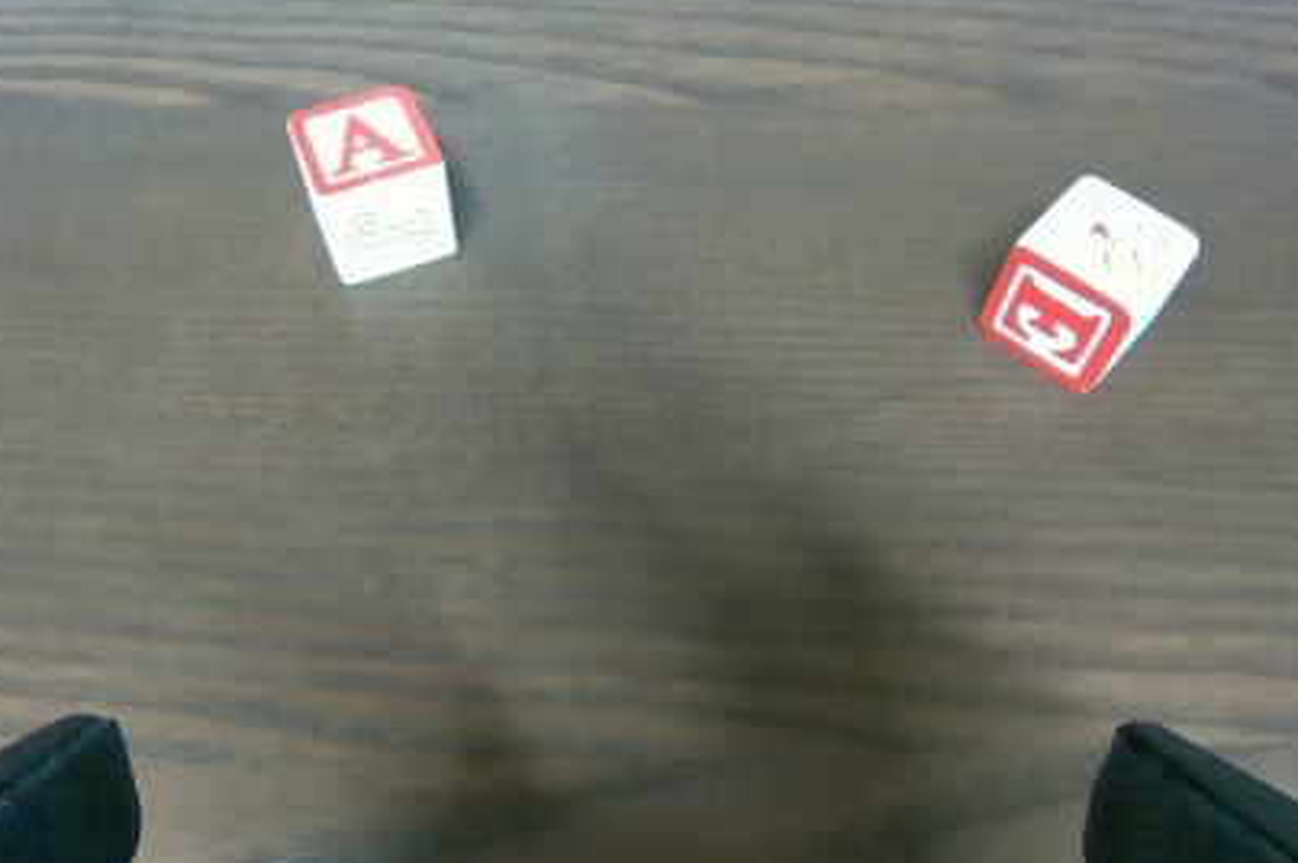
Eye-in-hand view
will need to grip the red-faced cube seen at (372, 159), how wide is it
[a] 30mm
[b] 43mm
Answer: a
